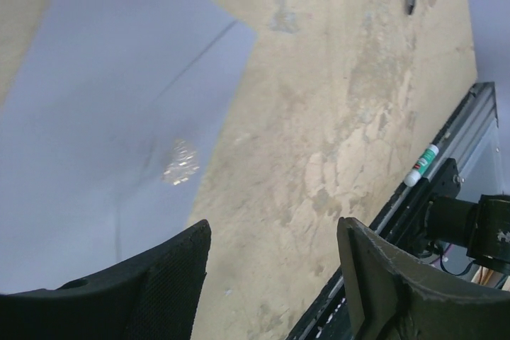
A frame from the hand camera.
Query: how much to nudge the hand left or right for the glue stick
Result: 20 cm right.
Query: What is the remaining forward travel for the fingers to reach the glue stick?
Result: Around 23 cm.
